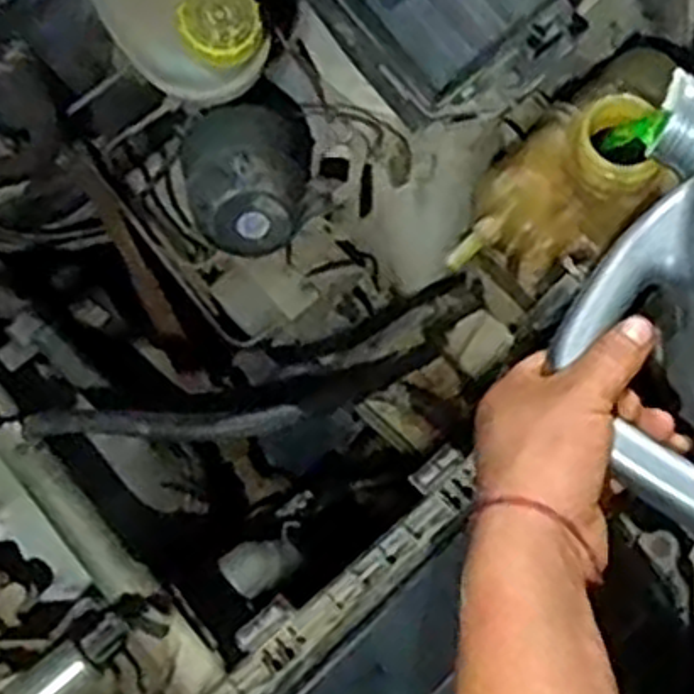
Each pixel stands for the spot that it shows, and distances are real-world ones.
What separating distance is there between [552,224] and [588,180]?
0.032 meters

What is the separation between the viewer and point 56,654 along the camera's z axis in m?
0.589

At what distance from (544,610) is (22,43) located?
0.507 m

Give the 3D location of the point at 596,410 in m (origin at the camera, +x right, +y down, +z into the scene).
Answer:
(0.112, 0.028, 0.453)

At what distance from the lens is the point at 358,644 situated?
499 mm

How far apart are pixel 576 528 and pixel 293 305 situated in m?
0.431

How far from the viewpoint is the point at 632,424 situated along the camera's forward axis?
0.483m

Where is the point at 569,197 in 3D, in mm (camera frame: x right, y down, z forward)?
(130, -87, 590)

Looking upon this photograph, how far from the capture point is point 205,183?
0.651 m

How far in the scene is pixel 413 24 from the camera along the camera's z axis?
55.3 cm

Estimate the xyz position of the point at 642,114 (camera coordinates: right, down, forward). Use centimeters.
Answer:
(16.7, -13.1, 56.7)

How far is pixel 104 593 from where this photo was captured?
649 millimetres

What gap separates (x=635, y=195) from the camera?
1.902 ft

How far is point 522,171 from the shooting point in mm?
598

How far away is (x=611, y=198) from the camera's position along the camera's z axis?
23.02 inches

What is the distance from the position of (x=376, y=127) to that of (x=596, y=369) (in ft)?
0.902
